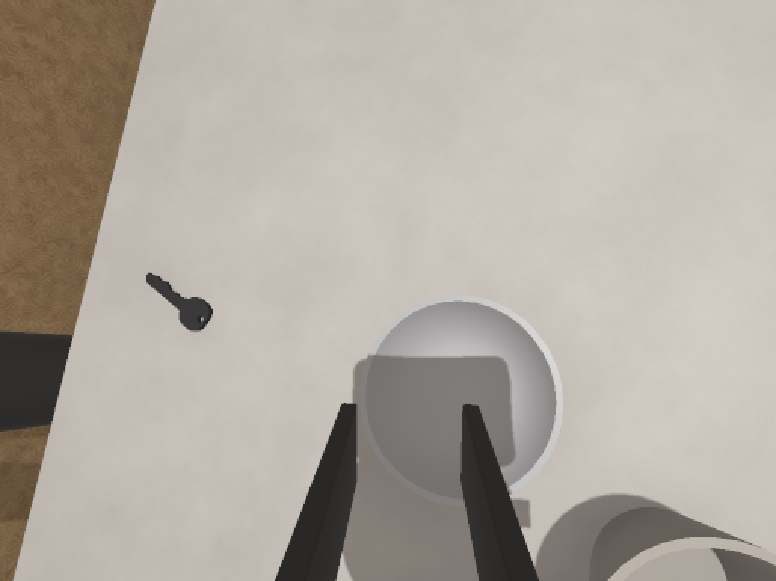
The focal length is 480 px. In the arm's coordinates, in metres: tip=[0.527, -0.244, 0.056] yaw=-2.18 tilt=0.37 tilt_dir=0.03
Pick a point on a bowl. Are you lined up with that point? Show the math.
Bowl: pixel (449, 375)
Where the gripper would land: (459, 405)
Gap right in the image ≈ -0.005 m
Gap up in the image ≈ 0.015 m
Image right, in the arm's axes = (cos(yaw), sin(yaw)) = (cos(-2.18), sin(-2.18)) = (-0.572, -0.820)
Image up, in the arm's axes = (-sin(yaw), cos(yaw)) = (0.820, -0.572)
Move = gap right * image right + gap up * image up = -0.005 * (-0.572, -0.820) + 0.015 * (0.820, -0.572) = (0.015, -0.004) m
Target = tip + move = (0.527, -0.244) + (0.015, -0.004) = (0.542, -0.248) m
Distance to move = sqrt(0.015^2 + (-0.004)^2) = 0.016 m
Lined up (within 0.02 m)? 0.016 < 0.02, so yes
